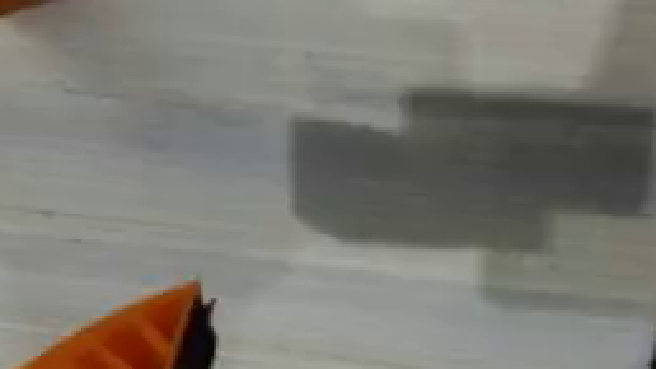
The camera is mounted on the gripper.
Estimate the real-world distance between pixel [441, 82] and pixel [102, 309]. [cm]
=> About 14.8 cm apart.
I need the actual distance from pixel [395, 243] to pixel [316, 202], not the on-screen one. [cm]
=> Somewhere around 2.9 cm.
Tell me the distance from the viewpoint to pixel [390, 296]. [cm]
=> Approximately 31.1 cm.
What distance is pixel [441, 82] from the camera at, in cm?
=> 27.8 cm or so.
